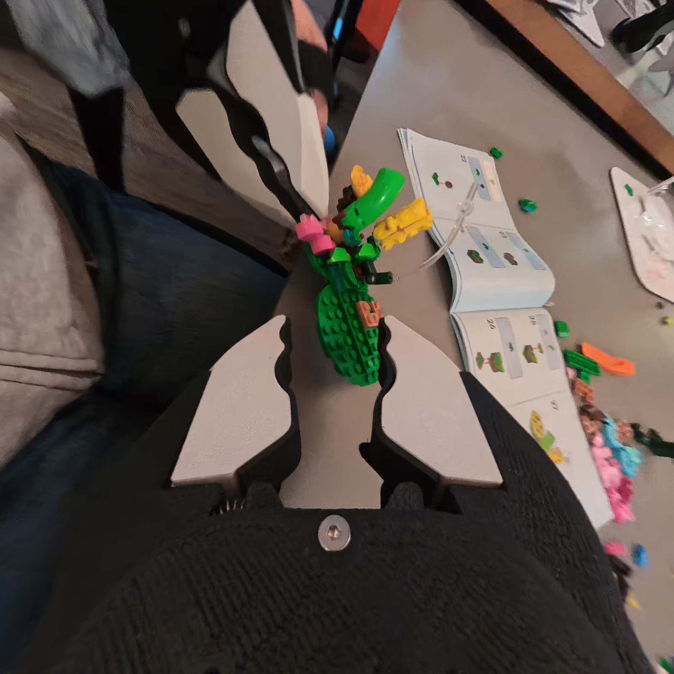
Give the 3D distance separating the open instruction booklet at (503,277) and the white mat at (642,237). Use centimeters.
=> Around 36.6 cm, point to point.
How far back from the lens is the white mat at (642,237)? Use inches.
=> Close to 16.6 in.
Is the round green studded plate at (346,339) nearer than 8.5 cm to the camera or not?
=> no
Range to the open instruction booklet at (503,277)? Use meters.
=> Approximately 0.250 m.
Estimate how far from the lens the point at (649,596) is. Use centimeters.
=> 24.2 cm from the camera.
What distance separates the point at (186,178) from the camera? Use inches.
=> It's roughly 36.7 in from the lens.
